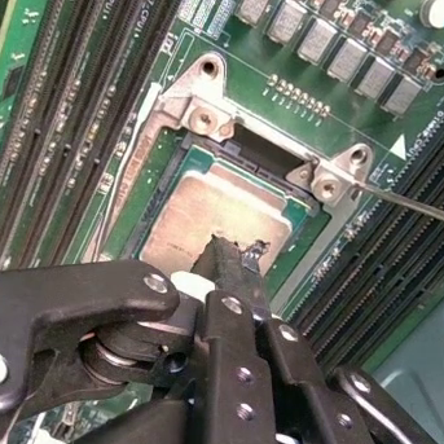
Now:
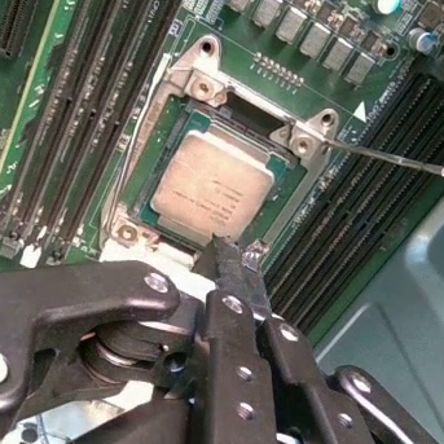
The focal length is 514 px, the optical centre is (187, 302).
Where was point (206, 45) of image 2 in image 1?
[208, 66]
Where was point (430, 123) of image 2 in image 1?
out of view
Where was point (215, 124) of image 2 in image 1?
[219, 164]
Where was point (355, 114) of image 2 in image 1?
[392, 150]
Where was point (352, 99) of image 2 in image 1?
[390, 132]
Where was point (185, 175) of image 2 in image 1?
[182, 224]
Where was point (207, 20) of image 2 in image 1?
[209, 34]
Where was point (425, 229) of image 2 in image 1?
out of view
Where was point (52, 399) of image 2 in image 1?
on the gripper
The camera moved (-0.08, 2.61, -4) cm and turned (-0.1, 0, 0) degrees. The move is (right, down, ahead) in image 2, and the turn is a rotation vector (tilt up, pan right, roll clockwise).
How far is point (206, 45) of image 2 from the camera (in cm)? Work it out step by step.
Match in image 1: (208, 66)
Lens distortion: small
Without the rotation = (208, 66) rotated by (0.1, 0, 0) degrees = (208, 65)
Shift in y = 65 - 45 = 20 px
Pixels from centre = 65 - 302 = -237 px
Depth = (focal length · move down - pixels from centre · move ahead) / shift = (514 · 2.61 - (-237) · (-4)) / 20 = (1341.54 - 948) / 20 = 393.54 / 20 = 19.7 cm
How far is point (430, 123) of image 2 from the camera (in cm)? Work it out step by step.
Match in image 1: out of view, so can't triangulate
Estimated depth ≈ 20.6 cm
